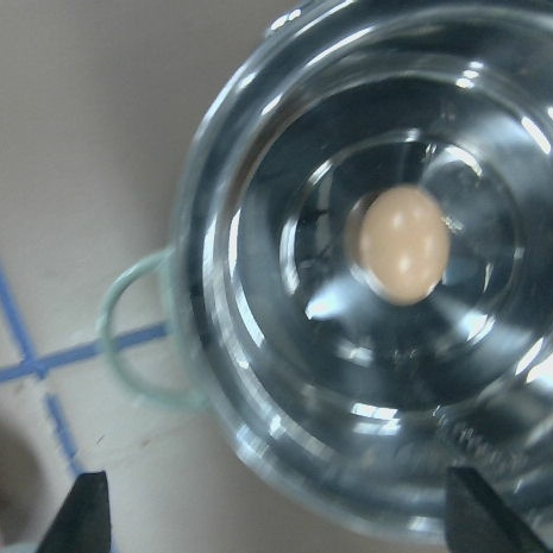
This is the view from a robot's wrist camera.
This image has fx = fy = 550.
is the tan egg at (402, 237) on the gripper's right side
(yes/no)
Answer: yes
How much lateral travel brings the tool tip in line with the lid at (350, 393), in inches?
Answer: It comes to 2.1 in right.
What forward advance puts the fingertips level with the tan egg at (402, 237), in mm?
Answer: The tan egg at (402, 237) is 113 mm ahead.
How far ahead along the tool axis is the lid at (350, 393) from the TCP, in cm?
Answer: Estimated 14.2 cm.
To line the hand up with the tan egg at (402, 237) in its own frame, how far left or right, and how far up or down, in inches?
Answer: The gripper should go 2.8 in right and 2.8 in up.
